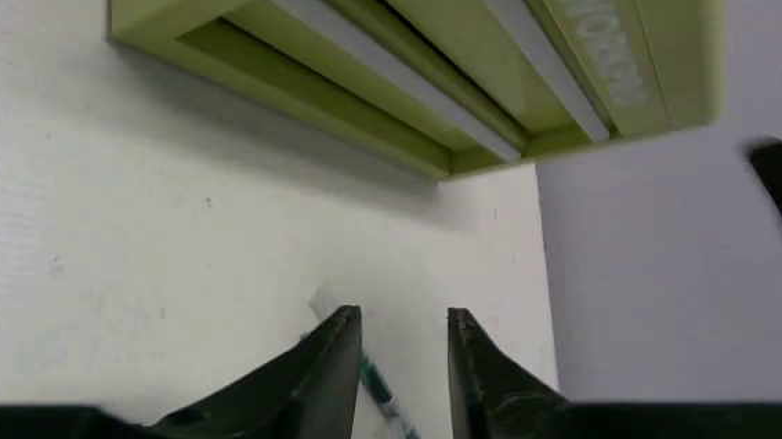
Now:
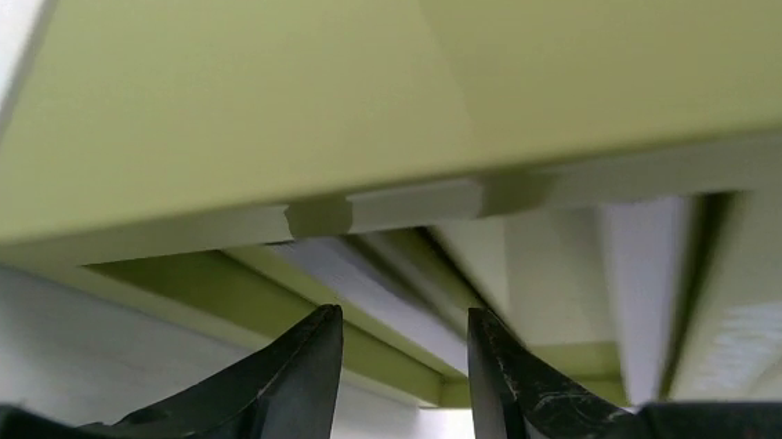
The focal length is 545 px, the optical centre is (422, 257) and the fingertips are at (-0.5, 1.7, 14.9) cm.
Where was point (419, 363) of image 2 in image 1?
[427, 137]
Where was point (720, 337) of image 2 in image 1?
[578, 30]
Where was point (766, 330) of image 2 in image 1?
[600, 15]
